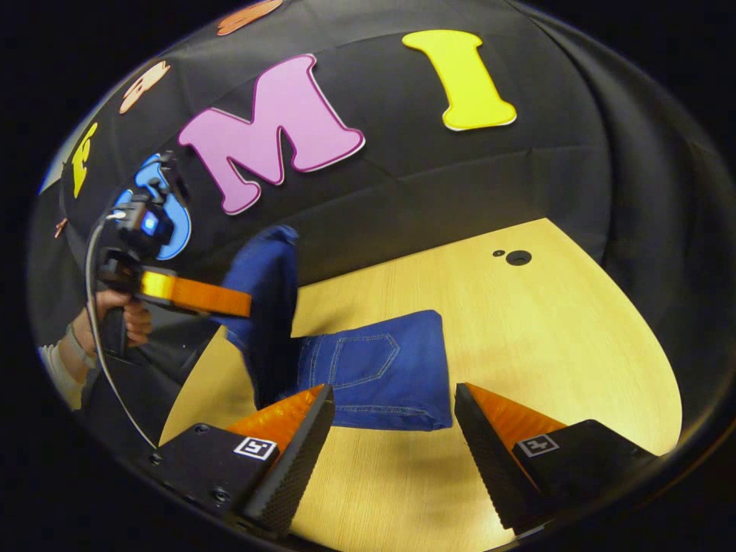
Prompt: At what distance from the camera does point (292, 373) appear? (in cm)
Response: ~39.1 centimetres

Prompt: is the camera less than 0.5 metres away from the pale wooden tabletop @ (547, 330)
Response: yes

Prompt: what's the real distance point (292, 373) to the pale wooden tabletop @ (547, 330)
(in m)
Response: ~0.423 metres

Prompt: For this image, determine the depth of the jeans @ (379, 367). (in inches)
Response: ~13.4 inches

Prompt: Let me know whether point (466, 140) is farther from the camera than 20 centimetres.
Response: yes

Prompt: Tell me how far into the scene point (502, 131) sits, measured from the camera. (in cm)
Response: ~36.2 centimetres

